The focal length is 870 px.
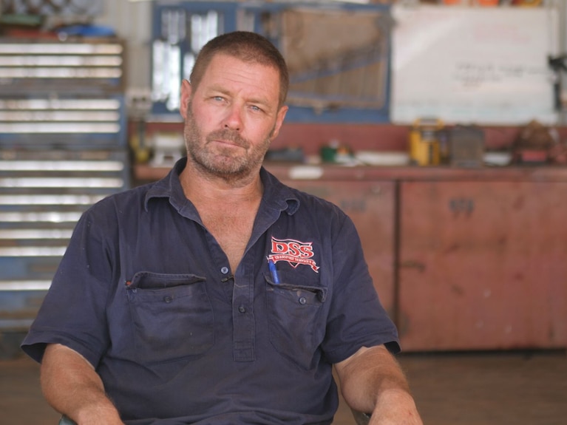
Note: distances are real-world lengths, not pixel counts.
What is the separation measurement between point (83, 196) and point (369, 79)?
1.90 meters

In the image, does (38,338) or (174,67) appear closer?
(38,338)

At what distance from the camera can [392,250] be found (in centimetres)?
472

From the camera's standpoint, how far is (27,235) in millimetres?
4679

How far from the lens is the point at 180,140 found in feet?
15.8

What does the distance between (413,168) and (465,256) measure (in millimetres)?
560

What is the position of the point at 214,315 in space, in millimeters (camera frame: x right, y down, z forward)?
(-157, 234, 1989)

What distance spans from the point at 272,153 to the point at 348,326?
279 centimetres

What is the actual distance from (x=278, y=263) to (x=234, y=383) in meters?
0.31

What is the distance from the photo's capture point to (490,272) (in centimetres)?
474

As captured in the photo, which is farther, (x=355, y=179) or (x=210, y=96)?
(x=355, y=179)

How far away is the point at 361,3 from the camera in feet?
17.7

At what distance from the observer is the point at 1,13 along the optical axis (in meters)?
5.16

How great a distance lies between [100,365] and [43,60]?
10.1 feet

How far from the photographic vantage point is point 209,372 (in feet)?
6.39

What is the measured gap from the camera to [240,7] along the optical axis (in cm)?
527

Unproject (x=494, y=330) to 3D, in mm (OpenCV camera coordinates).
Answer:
(1159, 648, 4766)

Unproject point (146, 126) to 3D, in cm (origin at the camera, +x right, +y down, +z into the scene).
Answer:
(-81, -51, 513)

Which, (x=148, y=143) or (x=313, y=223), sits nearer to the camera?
(x=313, y=223)

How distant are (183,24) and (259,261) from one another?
3443 mm

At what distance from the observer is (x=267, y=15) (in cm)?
529
